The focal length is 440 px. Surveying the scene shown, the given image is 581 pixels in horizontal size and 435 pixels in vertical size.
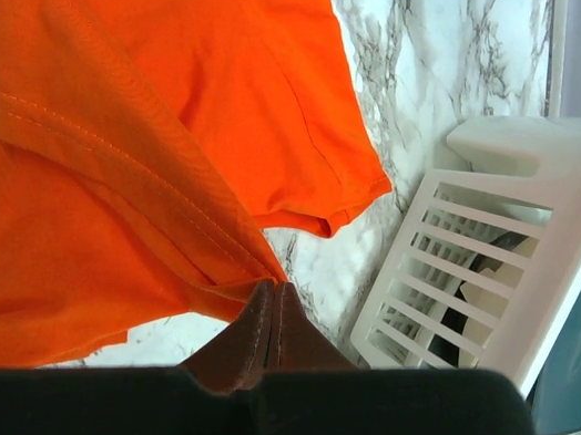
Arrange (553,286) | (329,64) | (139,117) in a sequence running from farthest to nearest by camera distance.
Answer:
1. (329,64)
2. (553,286)
3. (139,117)

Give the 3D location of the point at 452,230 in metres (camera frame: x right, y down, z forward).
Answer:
(0.128, 0.011, 0.341)

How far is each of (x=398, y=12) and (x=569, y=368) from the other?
317 millimetres

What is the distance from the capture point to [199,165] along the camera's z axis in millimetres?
168

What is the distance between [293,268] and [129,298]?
0.161 m

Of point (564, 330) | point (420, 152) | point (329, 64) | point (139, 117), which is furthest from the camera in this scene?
point (420, 152)

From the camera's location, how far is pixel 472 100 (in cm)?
40.1

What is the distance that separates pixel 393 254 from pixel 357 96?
0.449 feet

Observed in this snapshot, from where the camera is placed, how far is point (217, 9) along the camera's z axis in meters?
0.236

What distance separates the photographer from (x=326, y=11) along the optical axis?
0.274m

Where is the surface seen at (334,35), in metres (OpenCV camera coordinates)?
(0.028, -0.117, 0.284)

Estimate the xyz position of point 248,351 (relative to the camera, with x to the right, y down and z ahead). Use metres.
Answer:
(-0.008, 0.027, 0.087)

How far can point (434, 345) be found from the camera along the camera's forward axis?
1.058 ft

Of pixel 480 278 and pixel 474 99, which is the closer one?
pixel 480 278

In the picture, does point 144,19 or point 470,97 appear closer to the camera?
point 144,19

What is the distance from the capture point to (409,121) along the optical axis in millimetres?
362

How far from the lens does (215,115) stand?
0.251 meters

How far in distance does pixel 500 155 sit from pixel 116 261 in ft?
0.922

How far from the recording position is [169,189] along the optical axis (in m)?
0.175

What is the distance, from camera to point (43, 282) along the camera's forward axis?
18.8 cm

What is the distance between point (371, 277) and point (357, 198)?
0.100 metres

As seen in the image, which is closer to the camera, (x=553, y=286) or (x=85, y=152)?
(x=85, y=152)

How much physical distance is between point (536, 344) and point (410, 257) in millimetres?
128
